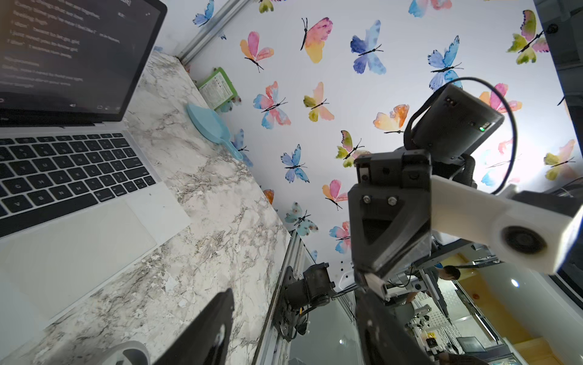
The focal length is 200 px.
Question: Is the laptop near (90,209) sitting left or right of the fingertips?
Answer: Hmm, left.

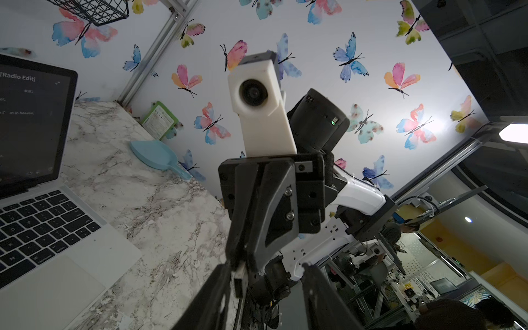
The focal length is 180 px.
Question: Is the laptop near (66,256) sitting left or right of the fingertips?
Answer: Hmm, left.

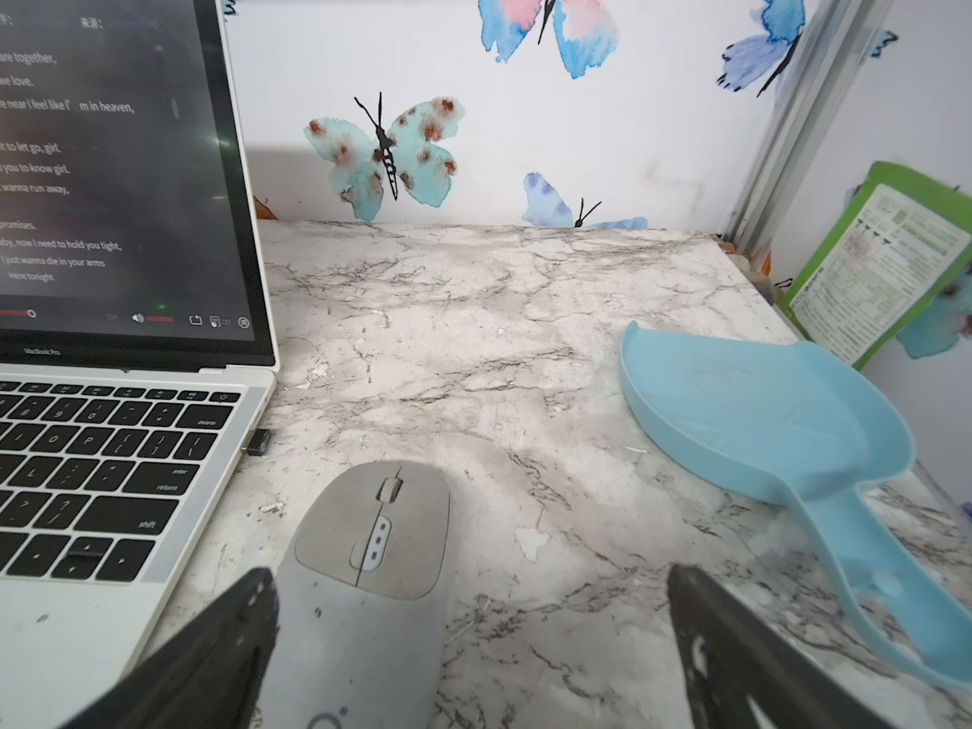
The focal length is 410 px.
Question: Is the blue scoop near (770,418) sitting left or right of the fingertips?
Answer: Hmm, right.

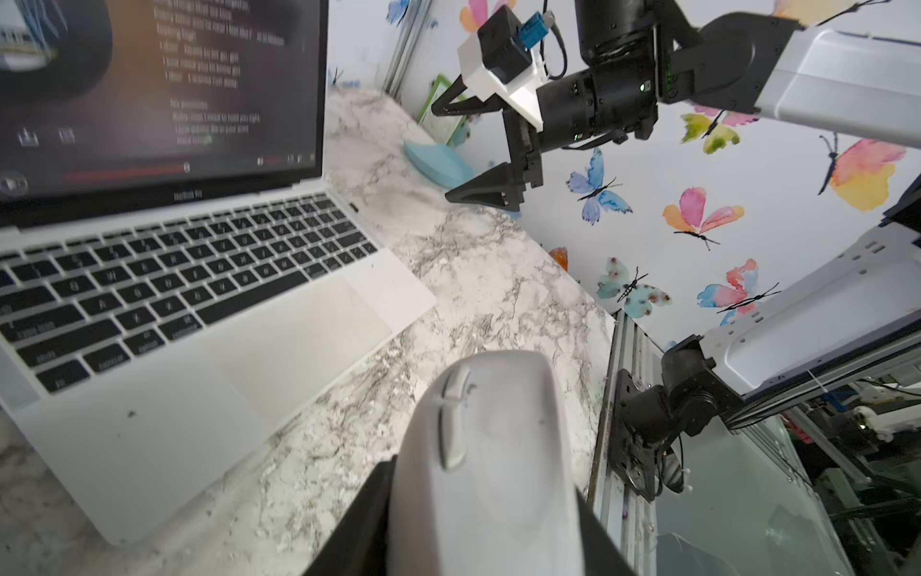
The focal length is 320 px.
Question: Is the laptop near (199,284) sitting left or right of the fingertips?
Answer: Hmm, left.

